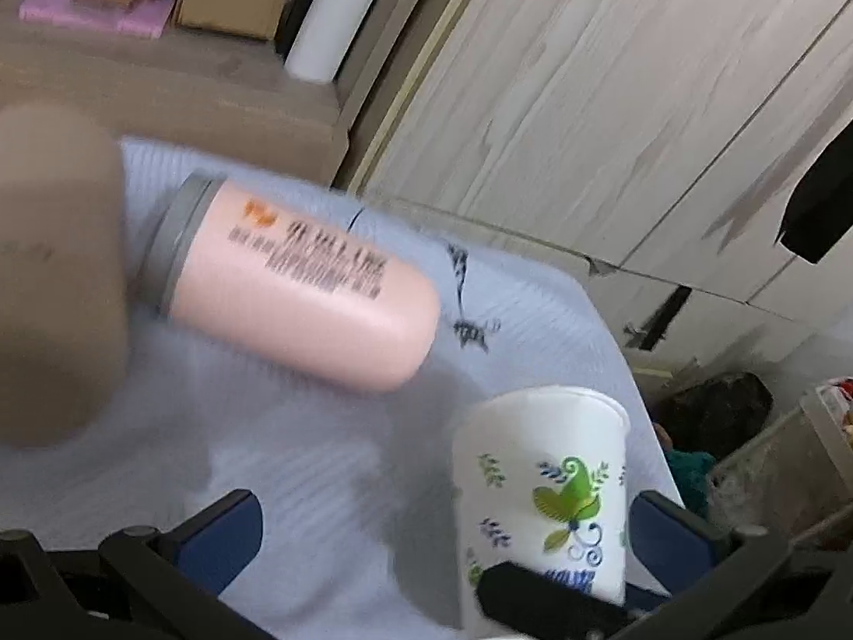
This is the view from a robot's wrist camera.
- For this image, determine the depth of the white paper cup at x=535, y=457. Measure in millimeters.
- 181 millimeters
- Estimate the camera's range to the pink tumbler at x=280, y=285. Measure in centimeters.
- 20.4 centimeters
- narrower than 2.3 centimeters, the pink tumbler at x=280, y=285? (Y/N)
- N
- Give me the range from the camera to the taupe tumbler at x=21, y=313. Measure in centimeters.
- 12.7 centimeters
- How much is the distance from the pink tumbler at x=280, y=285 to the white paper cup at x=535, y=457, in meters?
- 0.108 meters
